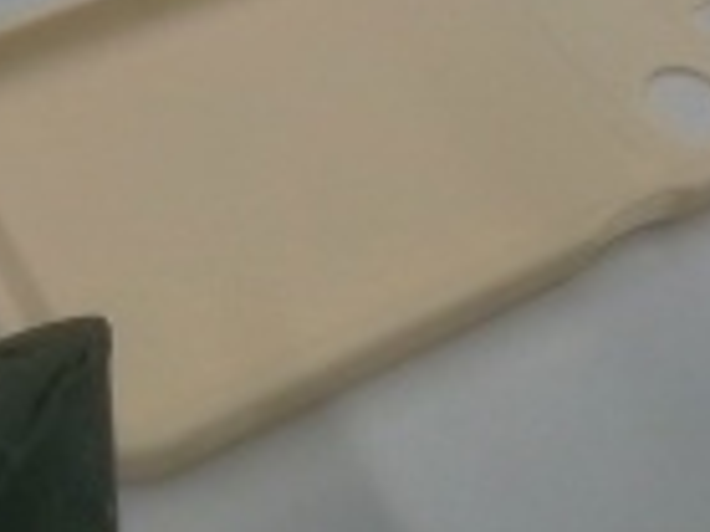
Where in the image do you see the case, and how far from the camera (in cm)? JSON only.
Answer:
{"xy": [390, 166], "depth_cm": 19.3}

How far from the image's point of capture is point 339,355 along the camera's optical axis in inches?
6.67

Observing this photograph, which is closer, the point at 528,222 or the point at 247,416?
the point at 247,416

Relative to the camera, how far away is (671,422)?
0.175 m

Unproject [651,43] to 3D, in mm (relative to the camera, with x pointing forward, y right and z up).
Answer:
(216, 57, 43)

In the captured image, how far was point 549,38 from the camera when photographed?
8.40 inches

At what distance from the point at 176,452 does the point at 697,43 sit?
0.426 ft

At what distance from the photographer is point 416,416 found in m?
0.170

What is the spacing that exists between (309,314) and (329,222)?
1.8cm

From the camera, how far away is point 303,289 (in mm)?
178

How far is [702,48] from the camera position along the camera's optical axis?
0.217 m

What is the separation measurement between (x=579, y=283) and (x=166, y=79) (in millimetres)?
80

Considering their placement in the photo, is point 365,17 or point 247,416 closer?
point 247,416

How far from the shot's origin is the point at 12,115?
18.9cm

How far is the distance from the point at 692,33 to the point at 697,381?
0.249 feet

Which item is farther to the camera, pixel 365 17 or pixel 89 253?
pixel 365 17

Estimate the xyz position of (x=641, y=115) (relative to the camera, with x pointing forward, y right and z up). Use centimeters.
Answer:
(20.6, 5.3, 2.8)

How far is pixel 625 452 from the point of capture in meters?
0.171
